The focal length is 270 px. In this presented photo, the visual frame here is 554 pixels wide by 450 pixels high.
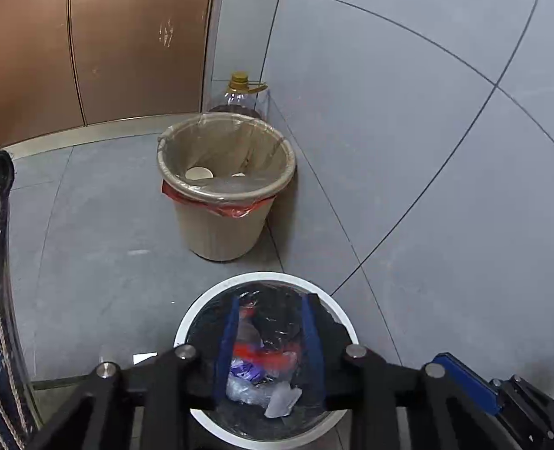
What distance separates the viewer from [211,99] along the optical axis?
69.9cm

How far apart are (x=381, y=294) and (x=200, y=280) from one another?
1.439ft

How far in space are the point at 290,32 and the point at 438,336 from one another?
61.9 cm

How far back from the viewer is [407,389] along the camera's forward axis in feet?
0.207

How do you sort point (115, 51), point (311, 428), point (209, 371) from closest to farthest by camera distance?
point (209, 371)
point (311, 428)
point (115, 51)

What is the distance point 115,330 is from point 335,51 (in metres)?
0.705

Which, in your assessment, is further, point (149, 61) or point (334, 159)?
point (149, 61)

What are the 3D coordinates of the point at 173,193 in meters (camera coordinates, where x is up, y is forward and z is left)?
(0.060, 0.468, 0.192)

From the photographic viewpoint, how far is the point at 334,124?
401 millimetres

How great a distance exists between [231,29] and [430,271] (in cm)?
68.4

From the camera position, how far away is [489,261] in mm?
183

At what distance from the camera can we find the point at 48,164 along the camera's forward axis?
716 mm

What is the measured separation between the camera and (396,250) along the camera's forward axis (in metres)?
0.304

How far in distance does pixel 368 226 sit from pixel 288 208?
0.959 ft

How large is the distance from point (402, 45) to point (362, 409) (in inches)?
13.25

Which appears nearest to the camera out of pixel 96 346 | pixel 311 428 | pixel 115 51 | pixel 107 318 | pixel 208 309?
pixel 311 428

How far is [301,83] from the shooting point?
477mm

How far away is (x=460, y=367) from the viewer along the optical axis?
11.5 centimetres

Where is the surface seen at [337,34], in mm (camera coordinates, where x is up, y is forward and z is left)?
(305, 339, -98)

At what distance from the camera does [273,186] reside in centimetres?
46.2

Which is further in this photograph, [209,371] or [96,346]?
[96,346]

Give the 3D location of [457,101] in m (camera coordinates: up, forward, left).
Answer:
(0.118, 0.191, -0.172)
